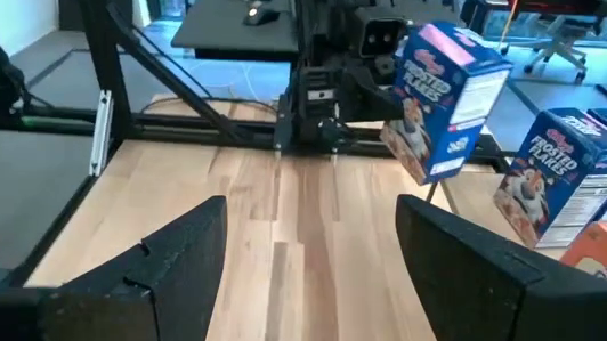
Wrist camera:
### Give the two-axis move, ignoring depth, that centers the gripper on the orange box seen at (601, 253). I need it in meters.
0.192m to the right and 0.089m down

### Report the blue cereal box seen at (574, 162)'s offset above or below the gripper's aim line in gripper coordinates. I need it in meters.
0.067m down

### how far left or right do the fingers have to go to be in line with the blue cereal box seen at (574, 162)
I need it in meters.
0.242m to the right

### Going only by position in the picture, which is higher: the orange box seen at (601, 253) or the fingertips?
the fingertips

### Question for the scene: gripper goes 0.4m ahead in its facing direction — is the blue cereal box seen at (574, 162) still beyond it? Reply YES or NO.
NO

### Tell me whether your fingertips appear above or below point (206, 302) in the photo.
above

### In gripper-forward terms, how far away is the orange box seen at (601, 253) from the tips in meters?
0.098m

